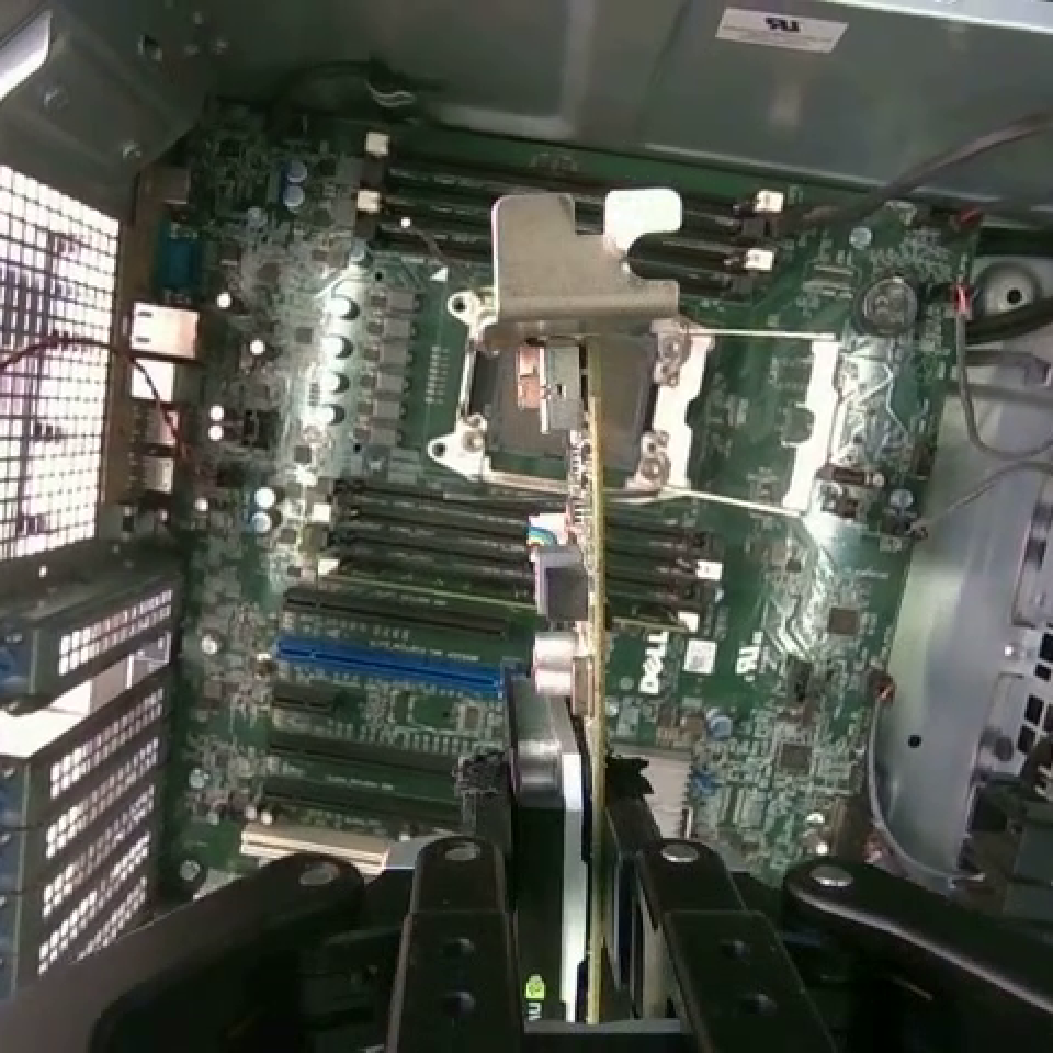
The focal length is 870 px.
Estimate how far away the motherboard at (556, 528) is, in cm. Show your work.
True span: about 28.6 cm
Opposite edges: (188, 491), (906, 564)
Span in the image = sqrt((906 - 188)^2 + (564 - 491)^2) = 722 px
Distance from the camera = focal length * true span / span in the image = 870 * 28.6 / 722 = 34.5 cm
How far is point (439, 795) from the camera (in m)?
0.358
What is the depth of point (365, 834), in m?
0.361
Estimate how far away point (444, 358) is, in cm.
33.5
